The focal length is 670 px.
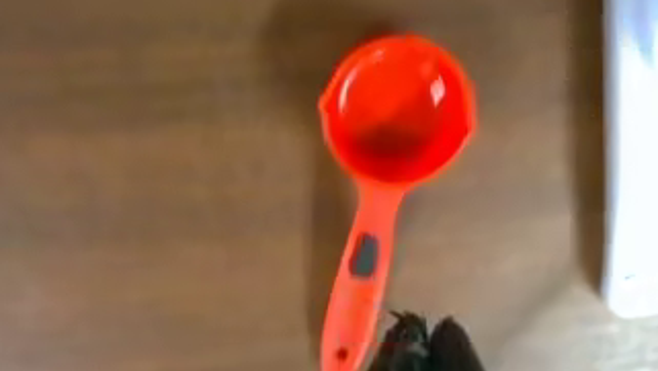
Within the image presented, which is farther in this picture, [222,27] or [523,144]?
[523,144]

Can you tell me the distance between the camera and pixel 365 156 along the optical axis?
0.275 m

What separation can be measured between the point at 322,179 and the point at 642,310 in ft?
0.528

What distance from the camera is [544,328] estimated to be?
1.021ft

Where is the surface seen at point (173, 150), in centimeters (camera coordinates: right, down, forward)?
(-6.1, -1.5, 27.9)

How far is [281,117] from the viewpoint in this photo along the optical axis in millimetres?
281

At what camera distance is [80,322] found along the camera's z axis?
28.8 centimetres

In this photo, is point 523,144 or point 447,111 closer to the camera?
point 447,111

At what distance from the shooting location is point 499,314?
12.09 inches

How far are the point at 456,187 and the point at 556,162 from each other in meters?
0.049

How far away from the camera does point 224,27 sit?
0.893ft

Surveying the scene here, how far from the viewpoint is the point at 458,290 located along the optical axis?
30.3 centimetres

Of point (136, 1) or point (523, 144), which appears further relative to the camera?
point (523, 144)

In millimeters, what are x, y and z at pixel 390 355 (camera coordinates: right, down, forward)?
(8, 21, 83)

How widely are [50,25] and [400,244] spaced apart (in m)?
0.164

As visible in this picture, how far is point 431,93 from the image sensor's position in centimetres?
27.0

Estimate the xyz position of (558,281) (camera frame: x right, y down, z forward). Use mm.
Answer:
(109, 46, 308)

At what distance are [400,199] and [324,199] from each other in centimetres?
3.3

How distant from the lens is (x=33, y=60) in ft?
0.879

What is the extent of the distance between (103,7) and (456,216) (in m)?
0.167
